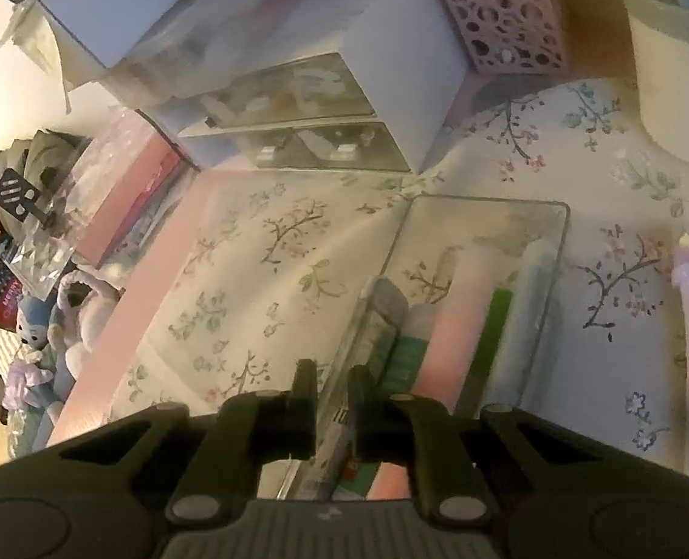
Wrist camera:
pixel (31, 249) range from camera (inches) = 21.3
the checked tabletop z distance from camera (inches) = not found
